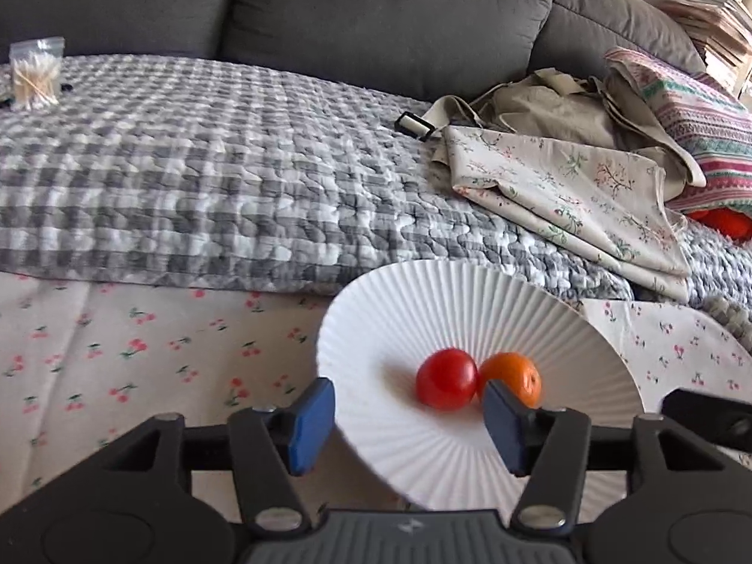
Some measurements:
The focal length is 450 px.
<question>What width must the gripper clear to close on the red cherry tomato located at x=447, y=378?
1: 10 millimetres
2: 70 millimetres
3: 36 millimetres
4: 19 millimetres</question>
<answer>3</answer>
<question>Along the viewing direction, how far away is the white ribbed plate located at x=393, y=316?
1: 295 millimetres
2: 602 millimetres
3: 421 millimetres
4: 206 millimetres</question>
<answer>1</answer>
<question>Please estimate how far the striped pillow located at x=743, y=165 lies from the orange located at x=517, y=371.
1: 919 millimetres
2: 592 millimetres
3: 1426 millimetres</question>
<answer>2</answer>
